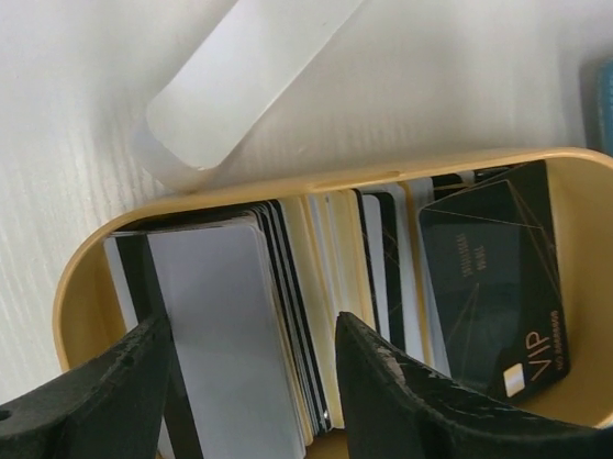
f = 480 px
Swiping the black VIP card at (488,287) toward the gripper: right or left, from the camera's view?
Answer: left
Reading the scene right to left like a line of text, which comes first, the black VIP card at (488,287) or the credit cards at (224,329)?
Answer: the black VIP card
